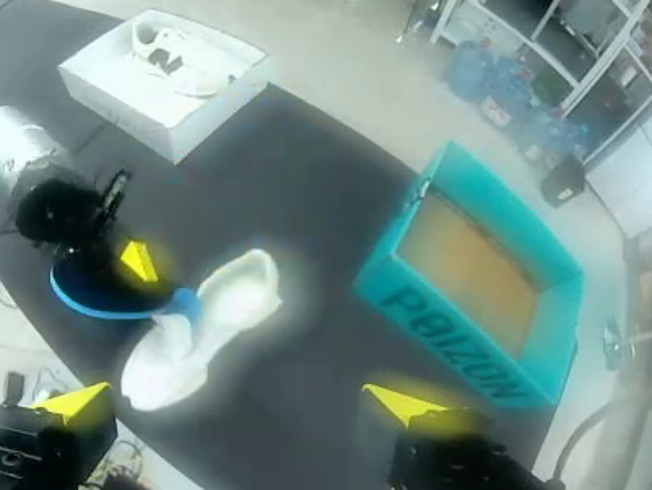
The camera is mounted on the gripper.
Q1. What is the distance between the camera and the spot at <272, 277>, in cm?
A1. 44.9 centimetres

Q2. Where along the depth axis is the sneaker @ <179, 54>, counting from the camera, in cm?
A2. 61.2 centimetres

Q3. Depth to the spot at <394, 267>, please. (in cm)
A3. 46.1 centimetres

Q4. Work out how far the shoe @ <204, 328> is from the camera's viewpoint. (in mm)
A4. 430 millimetres

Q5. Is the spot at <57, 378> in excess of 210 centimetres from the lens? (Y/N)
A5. N

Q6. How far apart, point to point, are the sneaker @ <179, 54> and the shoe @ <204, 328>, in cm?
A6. 57.7 centimetres

